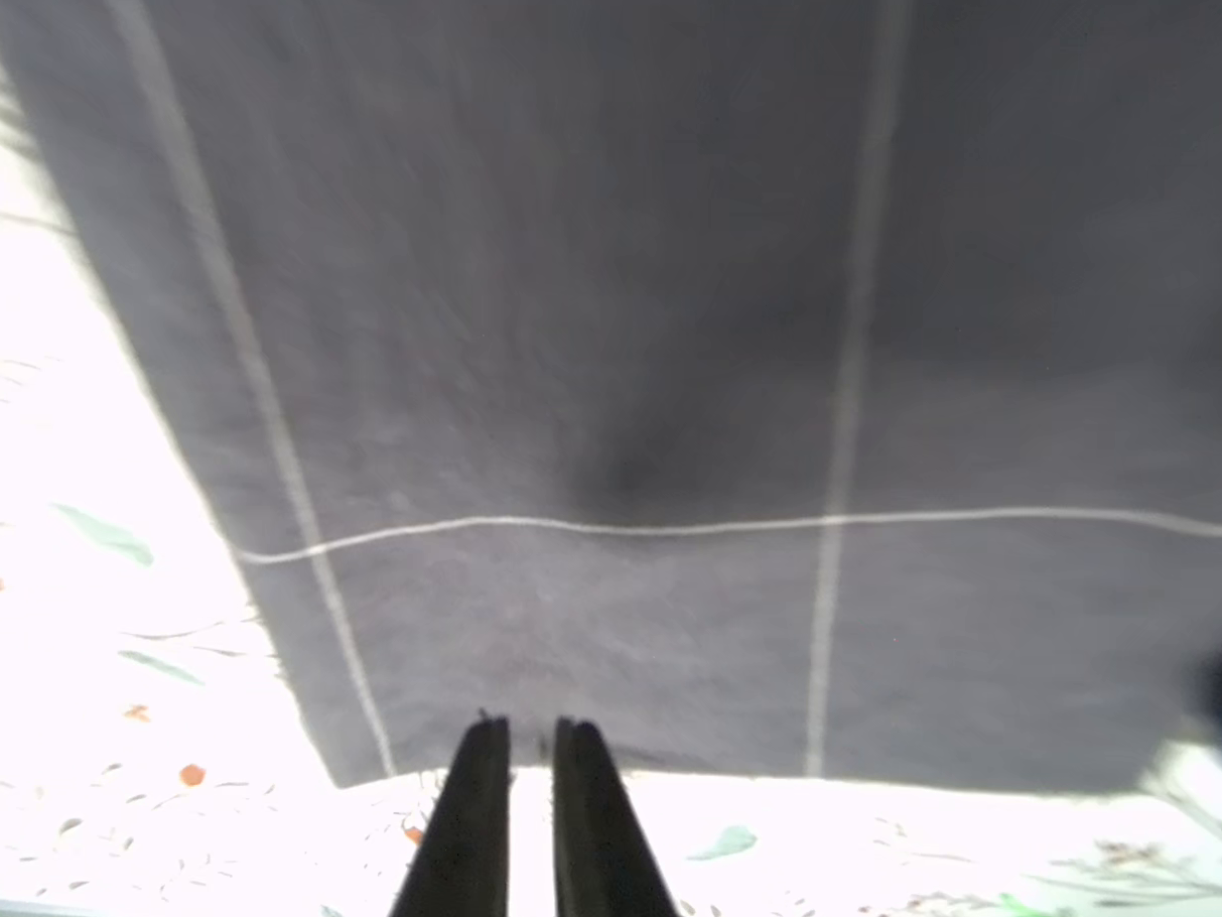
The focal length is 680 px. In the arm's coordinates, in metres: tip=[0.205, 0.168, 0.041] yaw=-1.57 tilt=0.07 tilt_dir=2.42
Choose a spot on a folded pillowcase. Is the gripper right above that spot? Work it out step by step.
Folded pillowcase: pixel (544, 199)
Where the gripper would land: (556, 573)
Gap right in the picture: about -0.003 m
Gap up in the picture: about 0.065 m
Picture right, in the arm's axes = (cos(yaw), sin(yaw)) = (cos(-1.57), sin(-1.57)) = (0.001, -1.000)
Picture up, in the arm's axes = (-sin(yaw), cos(yaw)) = (1.000, 0.001)
Move = gap right * picture right + gap up * picture up = -0.003 * (0.001, -1.000) + 0.065 * (1.000, 0.001) = (0.065, 0.003) m
Target = tip + move = (0.205, 0.168) + (0.065, 0.003) = (0.270, 0.171) m
Distance to move = sqrt(0.065^2 + 0.003^2) = 0.065 m
Lined up (within 0.02 m)? 0.065 >= 0.02, so no
